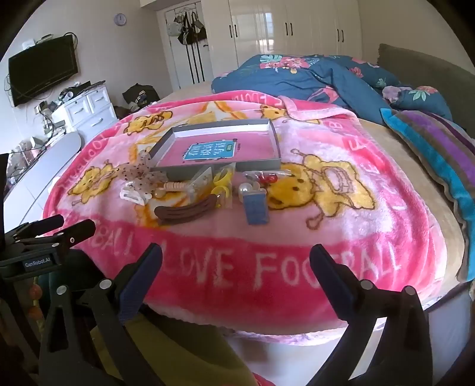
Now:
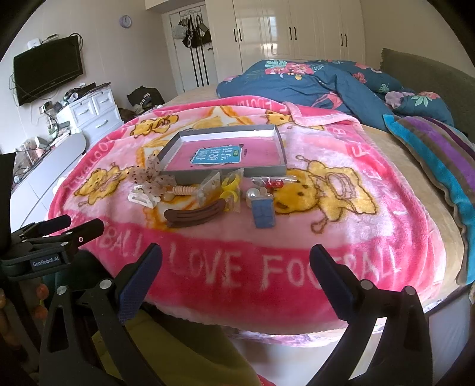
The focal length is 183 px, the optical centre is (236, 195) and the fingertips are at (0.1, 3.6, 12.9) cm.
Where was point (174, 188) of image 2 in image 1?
[165, 184]
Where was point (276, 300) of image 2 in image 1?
[270, 299]
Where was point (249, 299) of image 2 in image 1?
[242, 298]
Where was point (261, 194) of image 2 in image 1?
[253, 189]
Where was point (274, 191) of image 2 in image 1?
[268, 186]
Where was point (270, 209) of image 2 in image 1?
[262, 204]
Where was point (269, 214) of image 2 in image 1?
[262, 209]
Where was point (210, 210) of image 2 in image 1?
[201, 206]
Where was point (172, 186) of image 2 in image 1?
[164, 182]
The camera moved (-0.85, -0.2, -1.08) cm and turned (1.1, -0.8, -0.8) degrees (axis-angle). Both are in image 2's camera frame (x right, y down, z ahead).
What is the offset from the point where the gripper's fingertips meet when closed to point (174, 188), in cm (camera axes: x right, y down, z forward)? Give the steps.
In image 1: (165, 184)
Lens distortion: small
Without the rotation = (165, 184) rotated by (-1.1, 0.8, 0.8) degrees = (168, 187)
Parallax in x = 168 - 174 = -6 px, too small to triangulate
Depth by eye ≈ 35.1 cm
Right of the camera ≈ -12.3 cm
Down from the camera ≈ -1.4 cm
Offset = (right, down, depth) - fingertips = (-12.3, -1.4, 35.1) - (0.1, 3.6, 12.9) = (-12.4, -5.0, 22.2) cm
Is that point where the fingertips would close? no
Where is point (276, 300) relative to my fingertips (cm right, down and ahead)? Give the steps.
In image 1: (270, 299)
Lens distortion: too large to triangulate
Depth by eye ≈ 20.2 cm
Right of the camera ≈ 5.2 cm
Down from the camera ≈ 13.5 cm
Offset = (right, down, depth) - fingertips = (5.2, 13.5, 20.2) - (0.1, 3.6, 12.9) = (5.1, 9.9, 7.3) cm
Is that point where the fingertips would close? no
